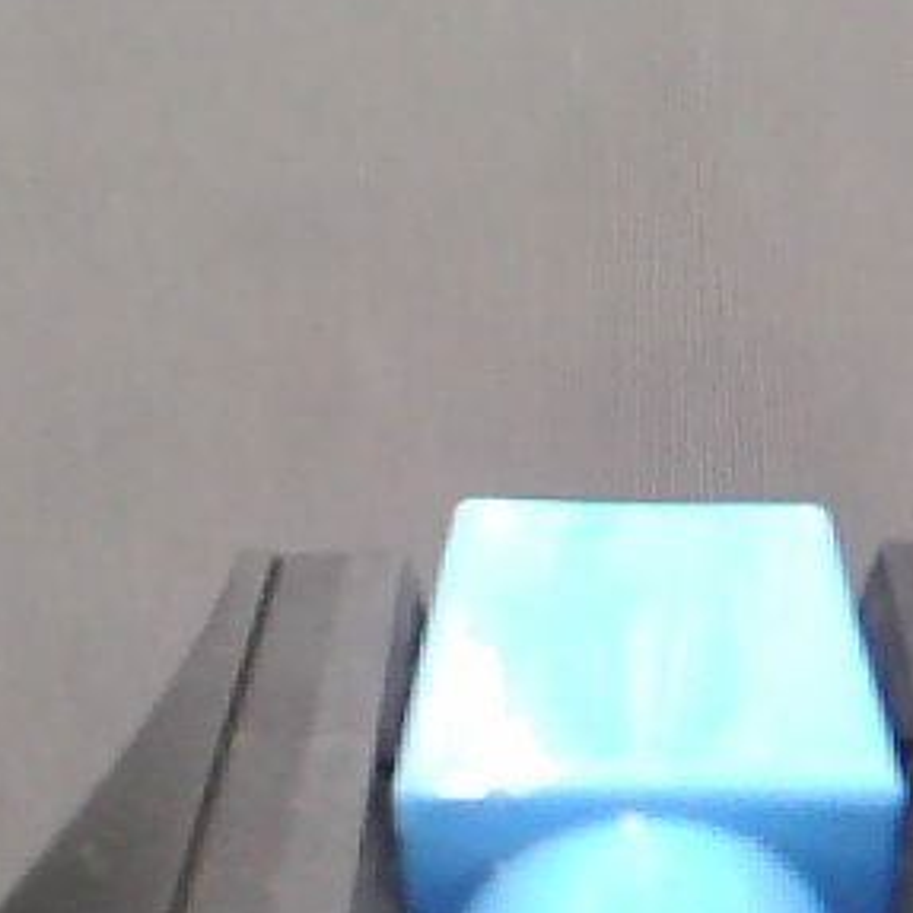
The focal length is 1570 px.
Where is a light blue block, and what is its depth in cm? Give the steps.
Location: (631, 656)
Edge pixels: (409, 712), (899, 767)
Size in the image = √((899 - 409)² + (767 - 712)²) = 493 px
Real size ≈ 3.0 cm
Depth = focal length × real size / size in the image = 1570 × 3.0 / 493 = 9.6 cm
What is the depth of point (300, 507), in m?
0.382
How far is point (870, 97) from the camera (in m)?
0.474
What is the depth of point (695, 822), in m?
0.094
